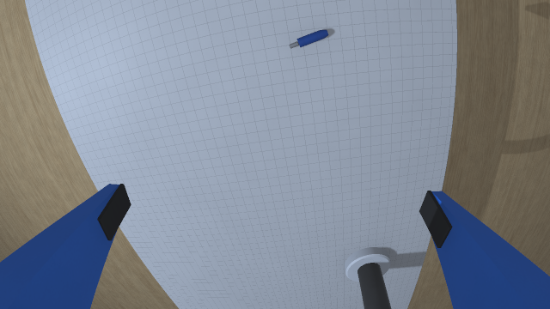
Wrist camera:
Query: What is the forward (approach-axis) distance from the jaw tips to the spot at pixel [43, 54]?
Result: Roughly 26.9 cm ahead of the tips.
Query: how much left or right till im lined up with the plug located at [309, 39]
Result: Best guess: 3.5 cm right.
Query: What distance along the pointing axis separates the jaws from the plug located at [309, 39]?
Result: 25.2 cm ahead.
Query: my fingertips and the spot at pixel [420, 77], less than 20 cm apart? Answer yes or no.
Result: no
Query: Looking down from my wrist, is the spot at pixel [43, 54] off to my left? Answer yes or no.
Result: yes
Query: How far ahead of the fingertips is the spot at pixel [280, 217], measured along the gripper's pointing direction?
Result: Approximately 25.9 cm.
